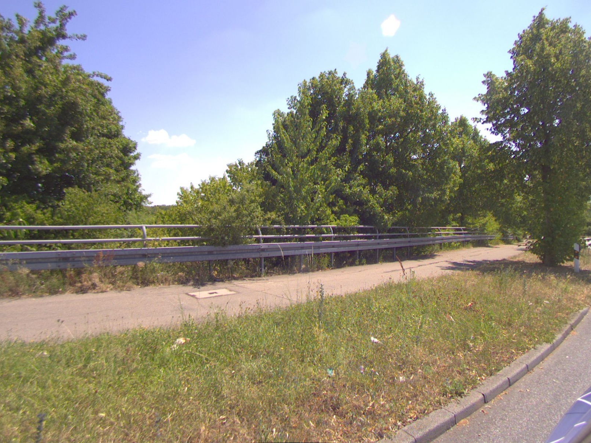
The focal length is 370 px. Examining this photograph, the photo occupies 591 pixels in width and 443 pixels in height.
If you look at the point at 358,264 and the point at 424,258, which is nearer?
the point at 358,264

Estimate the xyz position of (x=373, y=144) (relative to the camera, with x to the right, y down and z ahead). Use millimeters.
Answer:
(2960, -2796, 13758)

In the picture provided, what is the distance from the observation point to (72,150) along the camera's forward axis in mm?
8848

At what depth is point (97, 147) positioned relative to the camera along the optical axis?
9709 millimetres

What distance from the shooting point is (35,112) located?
28.9ft

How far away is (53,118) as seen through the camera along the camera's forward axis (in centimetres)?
935

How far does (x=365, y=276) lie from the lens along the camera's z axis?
28.9ft

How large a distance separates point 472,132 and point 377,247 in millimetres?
17085

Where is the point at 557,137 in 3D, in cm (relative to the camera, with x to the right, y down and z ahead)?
(774, -239, 1083)

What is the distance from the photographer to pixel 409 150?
50.4 ft

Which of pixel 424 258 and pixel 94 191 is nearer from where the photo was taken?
pixel 94 191

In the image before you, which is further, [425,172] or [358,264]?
[425,172]

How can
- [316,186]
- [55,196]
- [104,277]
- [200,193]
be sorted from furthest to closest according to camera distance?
[316,186]
[200,193]
[55,196]
[104,277]

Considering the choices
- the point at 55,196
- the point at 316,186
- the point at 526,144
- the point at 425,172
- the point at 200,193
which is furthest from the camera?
the point at 425,172

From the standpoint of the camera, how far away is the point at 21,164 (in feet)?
27.8

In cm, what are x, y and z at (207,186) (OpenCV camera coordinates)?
(-231, -89, 958)

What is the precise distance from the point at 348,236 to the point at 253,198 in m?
3.67

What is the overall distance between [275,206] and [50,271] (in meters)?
5.42

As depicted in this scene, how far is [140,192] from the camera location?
13.6 m

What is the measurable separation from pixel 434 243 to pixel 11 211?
624 inches

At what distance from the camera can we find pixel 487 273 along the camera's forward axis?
9.64m

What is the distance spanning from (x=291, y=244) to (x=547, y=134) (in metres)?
9.40

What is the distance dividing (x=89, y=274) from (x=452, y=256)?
1259cm
